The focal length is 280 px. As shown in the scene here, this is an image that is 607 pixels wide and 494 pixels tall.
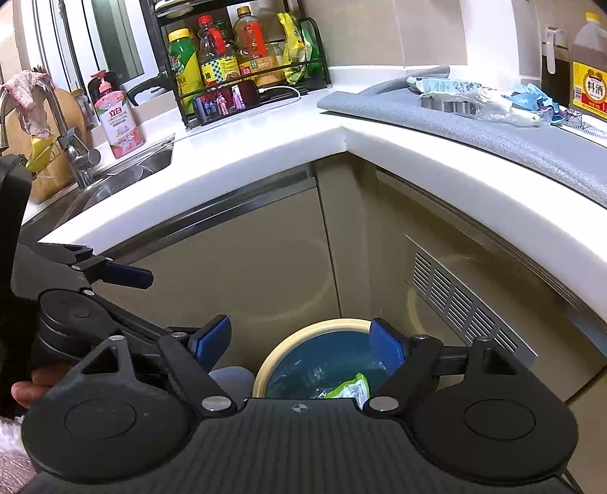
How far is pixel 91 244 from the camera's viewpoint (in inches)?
11.40

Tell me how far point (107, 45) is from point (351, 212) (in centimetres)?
96.7

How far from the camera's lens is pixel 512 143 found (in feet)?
0.62

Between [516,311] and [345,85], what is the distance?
659mm

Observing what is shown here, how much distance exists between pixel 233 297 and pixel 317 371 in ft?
0.93

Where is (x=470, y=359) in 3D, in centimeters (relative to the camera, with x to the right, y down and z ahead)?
(5.2, 3.2, 7.1)

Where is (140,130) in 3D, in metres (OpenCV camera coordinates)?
(-0.479, -0.367, 0.698)

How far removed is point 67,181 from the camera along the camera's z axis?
0.63m

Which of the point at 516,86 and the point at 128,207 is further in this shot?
the point at 516,86

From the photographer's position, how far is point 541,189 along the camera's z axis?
156 millimetres

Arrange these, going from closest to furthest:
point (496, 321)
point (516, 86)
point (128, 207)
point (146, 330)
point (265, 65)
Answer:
1. point (146, 330)
2. point (496, 321)
3. point (128, 207)
4. point (516, 86)
5. point (265, 65)

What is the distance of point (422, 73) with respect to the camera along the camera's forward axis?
1.413ft

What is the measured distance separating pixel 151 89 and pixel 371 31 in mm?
663

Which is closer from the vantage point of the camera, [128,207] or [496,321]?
[496,321]

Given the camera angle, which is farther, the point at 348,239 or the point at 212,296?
the point at 348,239

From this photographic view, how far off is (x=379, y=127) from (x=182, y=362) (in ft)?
1.07

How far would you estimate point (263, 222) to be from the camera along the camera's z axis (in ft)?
1.28

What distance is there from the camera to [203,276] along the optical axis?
397 mm

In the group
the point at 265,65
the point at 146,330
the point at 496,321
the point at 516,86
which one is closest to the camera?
the point at 146,330

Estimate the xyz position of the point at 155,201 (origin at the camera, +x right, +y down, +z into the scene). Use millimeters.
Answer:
(-172, -62, 304)

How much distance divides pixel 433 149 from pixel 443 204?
0.06m

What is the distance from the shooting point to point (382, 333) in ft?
0.38

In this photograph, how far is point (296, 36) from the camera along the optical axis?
0.58 meters
